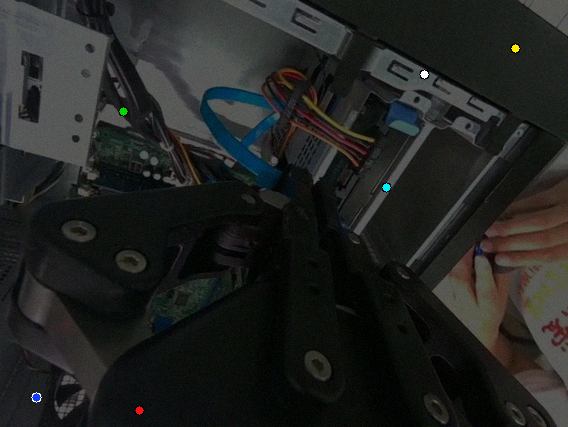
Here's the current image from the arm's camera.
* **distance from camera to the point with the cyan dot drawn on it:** 20.4 cm
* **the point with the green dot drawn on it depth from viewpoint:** 21.8 cm
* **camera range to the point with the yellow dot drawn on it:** 15.1 cm
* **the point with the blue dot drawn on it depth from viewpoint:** 32.4 cm
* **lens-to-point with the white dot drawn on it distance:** 15.4 cm
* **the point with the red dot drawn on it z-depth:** 5.1 cm
